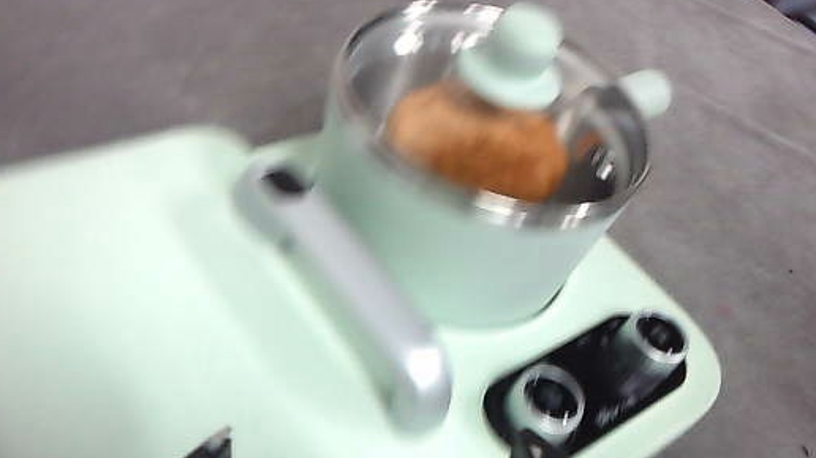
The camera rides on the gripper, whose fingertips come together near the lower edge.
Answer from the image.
### The potato near (x=476, y=141): still ahead of the fingertips after they advance 44 centimetres in the direction they face? Yes or no?
no

### how much do we translate the arm in the plane perpendicular to the gripper's axis to target the potato near (x=476, y=141)
right by 4.8 centimetres / up by 1.4 centimetres

